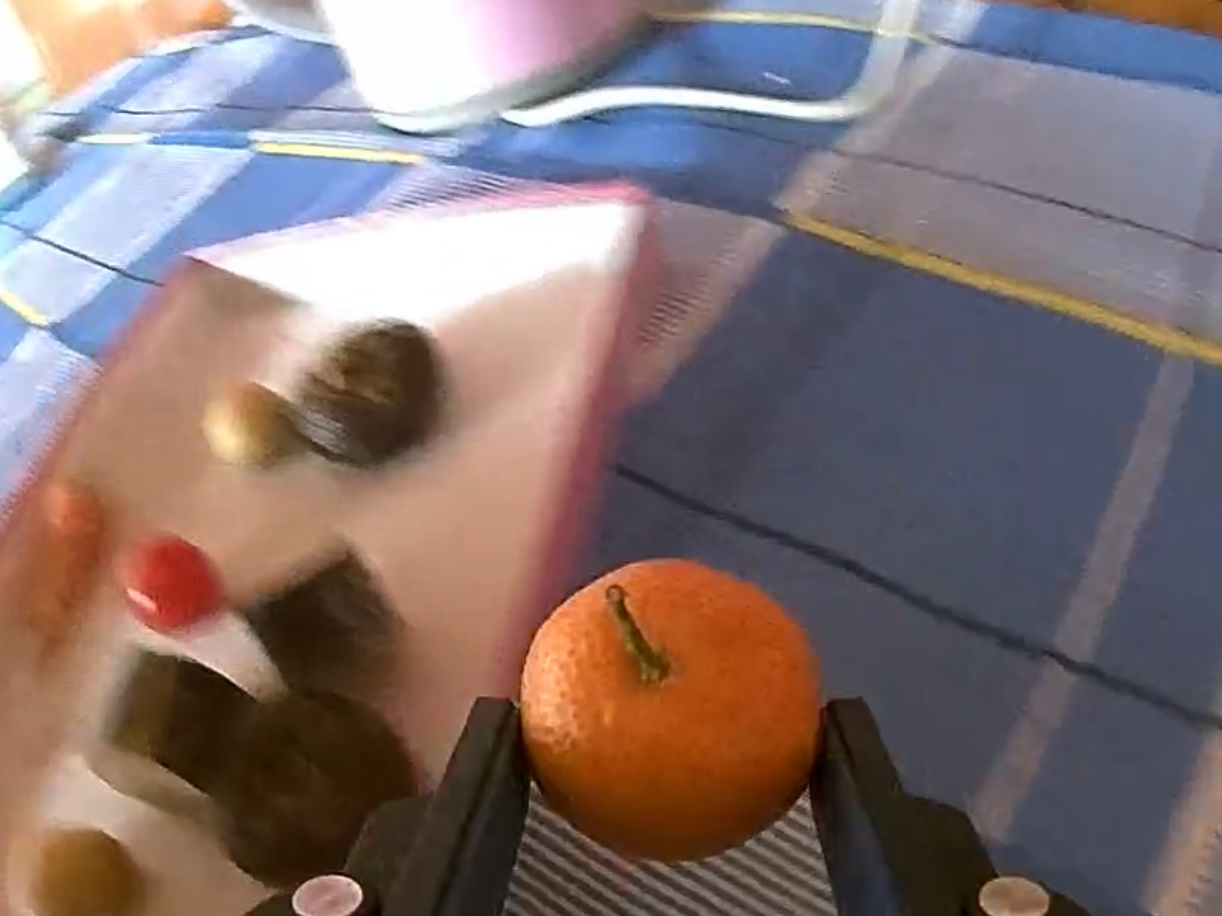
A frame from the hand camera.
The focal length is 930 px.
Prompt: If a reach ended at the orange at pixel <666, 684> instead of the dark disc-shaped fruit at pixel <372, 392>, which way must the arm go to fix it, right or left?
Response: Left.

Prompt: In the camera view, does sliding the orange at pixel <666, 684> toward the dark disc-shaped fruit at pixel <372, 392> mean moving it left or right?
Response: Left.

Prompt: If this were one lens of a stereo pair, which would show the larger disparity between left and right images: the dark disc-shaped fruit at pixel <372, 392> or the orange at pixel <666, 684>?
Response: The orange.

